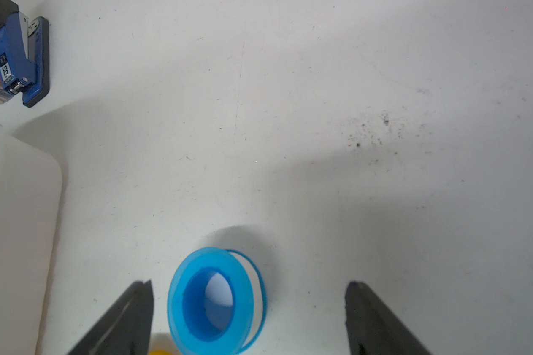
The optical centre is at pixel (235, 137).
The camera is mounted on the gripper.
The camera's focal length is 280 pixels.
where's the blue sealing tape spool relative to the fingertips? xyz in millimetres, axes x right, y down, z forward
(-21, 55, 70)

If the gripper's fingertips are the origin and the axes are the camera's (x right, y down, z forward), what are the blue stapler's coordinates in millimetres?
(-286, -171, 272)

